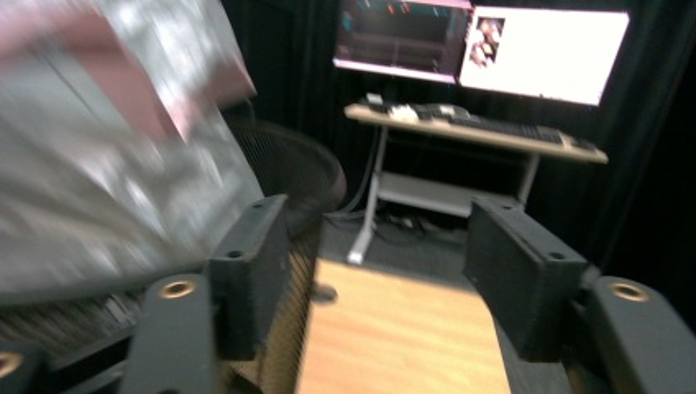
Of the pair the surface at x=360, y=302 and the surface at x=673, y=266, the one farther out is the surface at x=673, y=266.
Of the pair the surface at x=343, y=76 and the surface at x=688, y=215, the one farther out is the surface at x=343, y=76.
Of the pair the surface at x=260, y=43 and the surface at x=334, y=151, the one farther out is the surface at x=334, y=151.
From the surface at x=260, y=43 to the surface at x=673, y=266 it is one hundred seventy-one centimetres.
